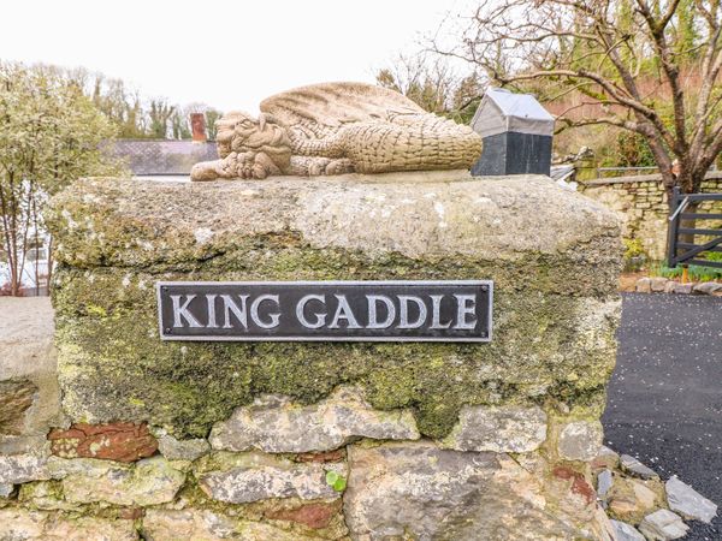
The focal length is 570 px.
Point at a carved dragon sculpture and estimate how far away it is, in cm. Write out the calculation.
Position in the image: (337, 136)
Edge pixels: (193, 167), (472, 131)
Apparent size = √((472 - 193)² + (167 - 131)²) = 281 px
True size ≈ 46.2 cm
Distance = focal length · true size / apparent size = 570 · 46.2 / 281 = 93.7 cm
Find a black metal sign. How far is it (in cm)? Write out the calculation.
Position in the image: (327, 311)
Edge pixels: (159, 311), (489, 311)
Apparent size = 489 - 159 = 330 px
True size ≈ 42.2 cm
Distance = focal length · true size / apparent size = 570 · 42.2 / 330 = 72.9 cm
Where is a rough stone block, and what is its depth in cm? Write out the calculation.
Position in the image: (332, 250)
Edge pixels: (58, 298), (611, 289)
Apparent size = √((611 - 58)² + (298 - 289)²) = 553 px
True size ≈ 72.1 cm
Distance = focal length · true size / apparent size = 570 · 72.1 / 553 = 74.3 cm
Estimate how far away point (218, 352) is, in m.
0.758
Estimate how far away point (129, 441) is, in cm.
78.0
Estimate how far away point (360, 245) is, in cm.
72.9
